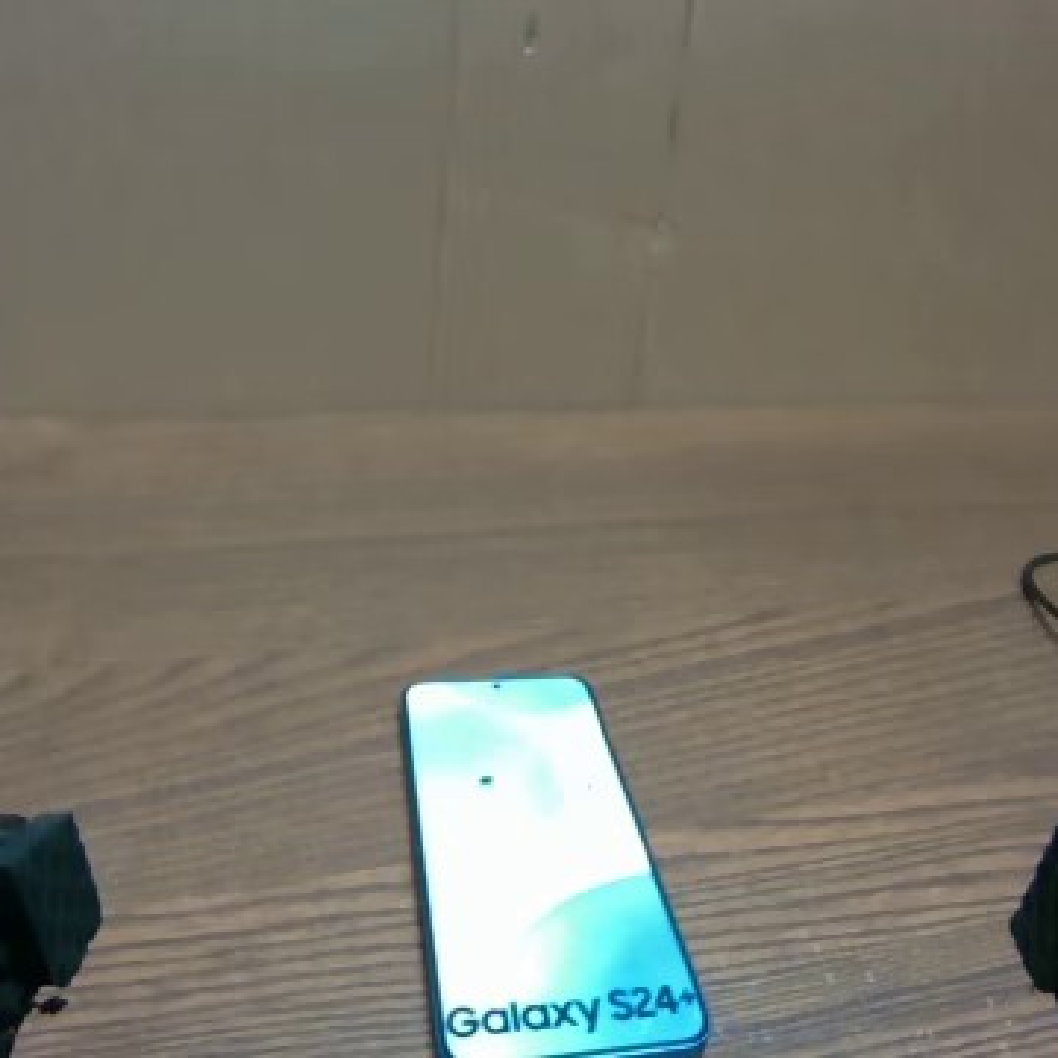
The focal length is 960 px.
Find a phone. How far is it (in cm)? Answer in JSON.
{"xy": [559, 968], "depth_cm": 27.1}
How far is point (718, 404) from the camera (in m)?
0.696
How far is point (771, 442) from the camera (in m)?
0.643
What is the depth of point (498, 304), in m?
0.618
